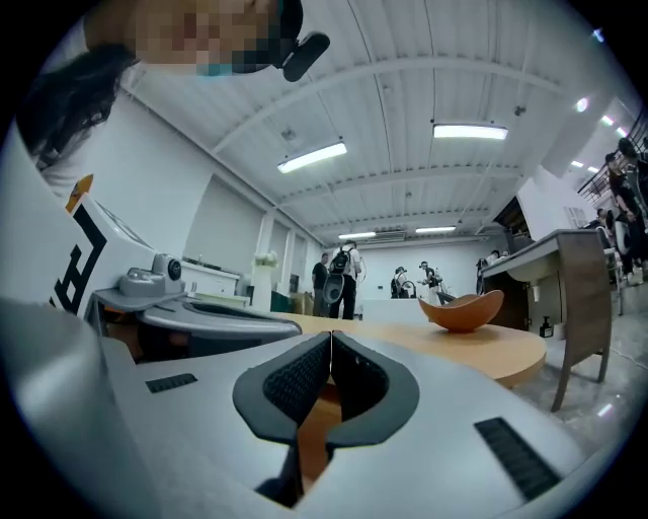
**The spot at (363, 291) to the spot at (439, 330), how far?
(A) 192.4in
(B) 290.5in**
A

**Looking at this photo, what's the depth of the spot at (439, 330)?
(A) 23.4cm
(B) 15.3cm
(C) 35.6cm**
C

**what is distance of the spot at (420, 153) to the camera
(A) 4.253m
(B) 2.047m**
B

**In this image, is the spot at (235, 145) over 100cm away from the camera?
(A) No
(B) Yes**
B

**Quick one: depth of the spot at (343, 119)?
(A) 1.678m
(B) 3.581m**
A

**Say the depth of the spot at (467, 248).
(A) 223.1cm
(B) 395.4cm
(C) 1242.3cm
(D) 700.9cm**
B

